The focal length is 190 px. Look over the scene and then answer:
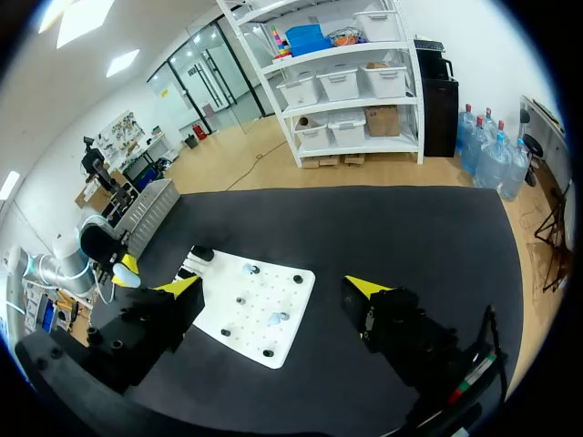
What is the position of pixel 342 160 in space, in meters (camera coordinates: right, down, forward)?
(0.573, -0.479, 1.674)

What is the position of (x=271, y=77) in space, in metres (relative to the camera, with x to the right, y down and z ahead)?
(-0.136, -2.064, 2.428)

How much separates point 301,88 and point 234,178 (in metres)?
1.304

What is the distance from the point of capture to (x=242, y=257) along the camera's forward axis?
1.177 ft

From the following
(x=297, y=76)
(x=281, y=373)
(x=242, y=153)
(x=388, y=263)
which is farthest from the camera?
(x=242, y=153)

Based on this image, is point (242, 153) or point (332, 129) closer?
point (332, 129)

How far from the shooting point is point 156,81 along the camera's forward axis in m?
3.206

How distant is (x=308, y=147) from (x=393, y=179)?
79.2cm

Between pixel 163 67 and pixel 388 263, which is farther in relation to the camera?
pixel 163 67

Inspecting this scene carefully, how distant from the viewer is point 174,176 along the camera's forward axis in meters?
3.229

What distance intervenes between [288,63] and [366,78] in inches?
22.48

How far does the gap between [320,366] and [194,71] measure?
4.645 meters

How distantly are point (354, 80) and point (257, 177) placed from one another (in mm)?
1357

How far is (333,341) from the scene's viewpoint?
0.664 feet

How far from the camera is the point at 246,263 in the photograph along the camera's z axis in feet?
1.107

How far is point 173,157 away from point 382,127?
428.6 centimetres

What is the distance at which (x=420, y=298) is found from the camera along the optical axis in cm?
18.8

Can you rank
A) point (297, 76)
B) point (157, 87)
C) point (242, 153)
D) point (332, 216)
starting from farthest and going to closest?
point (157, 87) → point (242, 153) → point (297, 76) → point (332, 216)

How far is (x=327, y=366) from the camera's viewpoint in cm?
18.1

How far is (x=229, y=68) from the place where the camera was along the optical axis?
2.763 meters

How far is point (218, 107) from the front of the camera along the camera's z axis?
3630 millimetres

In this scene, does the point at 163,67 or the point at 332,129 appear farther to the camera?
the point at 163,67

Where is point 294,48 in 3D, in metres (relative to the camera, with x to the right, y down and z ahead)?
(0.105, -1.162, 0.994)
